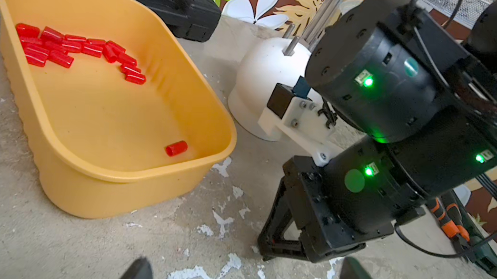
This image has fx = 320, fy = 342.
Is 0.1 metres more than the distance from the fingertips to the yellow tub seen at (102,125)?
no
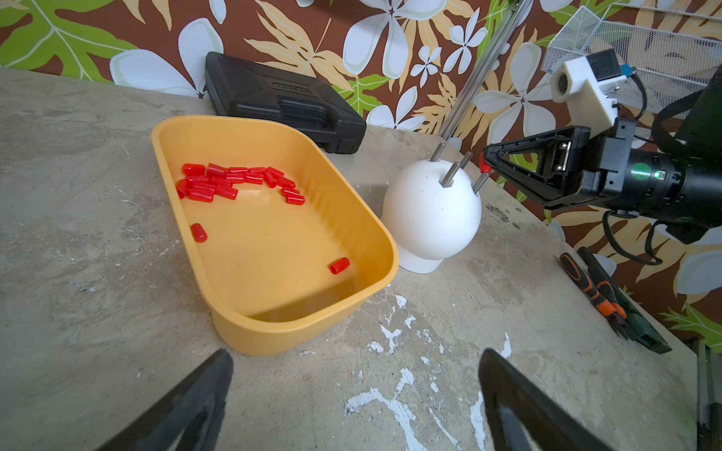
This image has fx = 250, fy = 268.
Is 0.3 metres more than the distance from the fingertips to the yellow tray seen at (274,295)?
yes
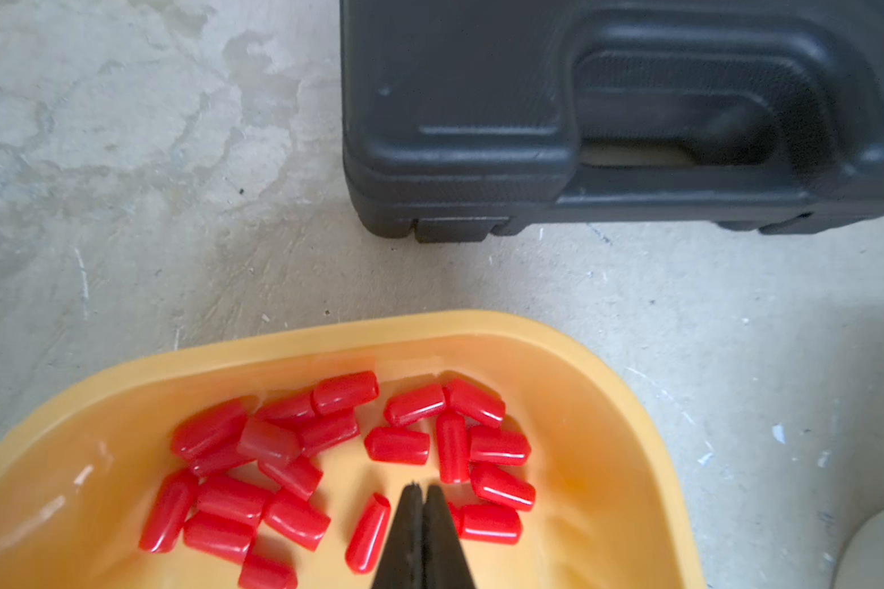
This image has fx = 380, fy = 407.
Is 0.2 metres more than the distance from the fingertips to the yellow tub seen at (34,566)?
yes
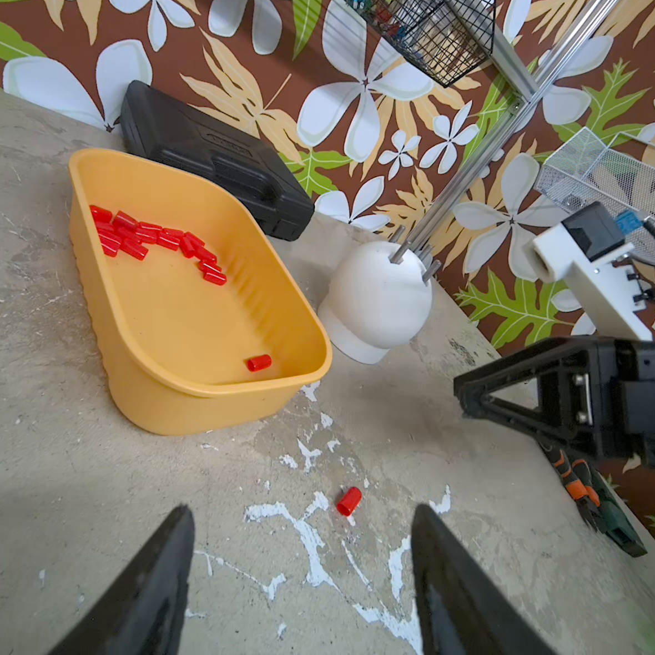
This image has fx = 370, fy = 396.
Is 0.4 metres more than the distance from the fingertips to the yellow tub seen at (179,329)?
yes
